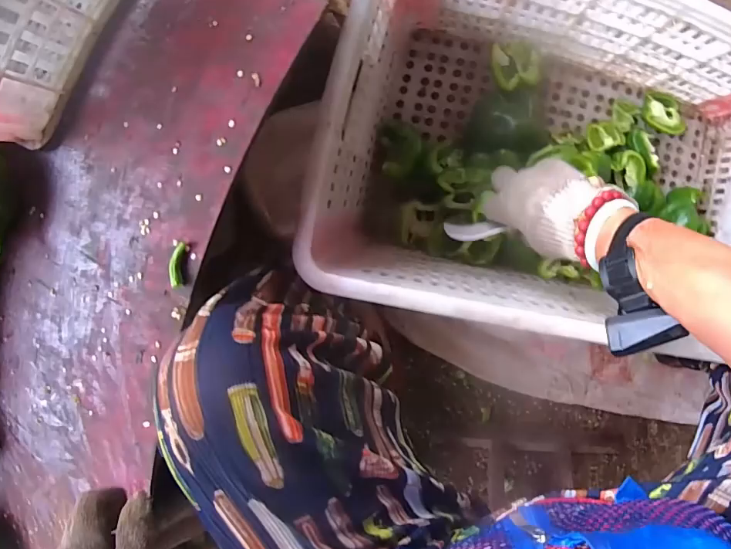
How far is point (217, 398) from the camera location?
0.251m

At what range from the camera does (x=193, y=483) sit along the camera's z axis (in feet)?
0.846

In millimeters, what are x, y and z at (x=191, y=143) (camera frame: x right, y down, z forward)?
(-142, -103, 350)

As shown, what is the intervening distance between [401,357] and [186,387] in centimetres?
48.1

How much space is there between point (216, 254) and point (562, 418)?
0.587m

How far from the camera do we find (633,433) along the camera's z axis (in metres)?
0.655

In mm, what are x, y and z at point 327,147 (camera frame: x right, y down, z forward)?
(-37, -108, 401)

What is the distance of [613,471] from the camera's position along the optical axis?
67.4cm

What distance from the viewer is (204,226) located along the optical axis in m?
0.353

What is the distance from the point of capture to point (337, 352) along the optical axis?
351mm

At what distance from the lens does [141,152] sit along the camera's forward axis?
1.174ft

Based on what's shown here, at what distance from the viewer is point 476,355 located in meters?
0.670

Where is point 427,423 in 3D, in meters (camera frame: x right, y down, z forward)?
(0.090, 0.227, 0.702)

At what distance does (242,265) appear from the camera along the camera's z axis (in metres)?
0.666
